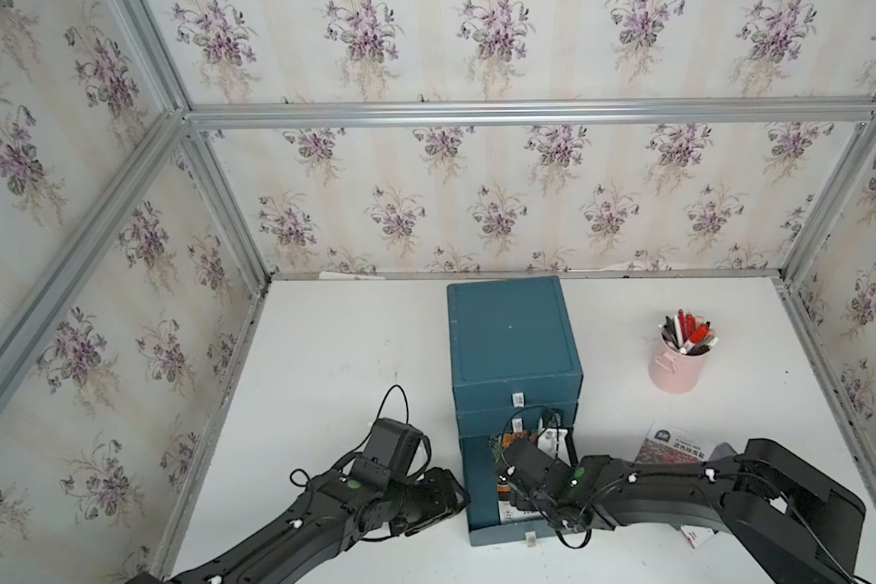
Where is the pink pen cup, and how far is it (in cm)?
(675, 372), 97.3 cm
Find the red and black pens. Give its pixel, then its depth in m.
(681, 330), 1.001 m
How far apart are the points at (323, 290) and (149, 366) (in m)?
0.395
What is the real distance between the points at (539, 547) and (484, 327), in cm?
34.7
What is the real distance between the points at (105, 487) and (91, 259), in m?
0.328
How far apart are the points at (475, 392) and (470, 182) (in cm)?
47.9
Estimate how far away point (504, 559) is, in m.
0.869
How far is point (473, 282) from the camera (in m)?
0.901
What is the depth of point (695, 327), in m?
0.982
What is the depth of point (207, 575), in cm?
46.1
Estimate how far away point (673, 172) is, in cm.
109.0
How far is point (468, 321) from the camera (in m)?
0.853
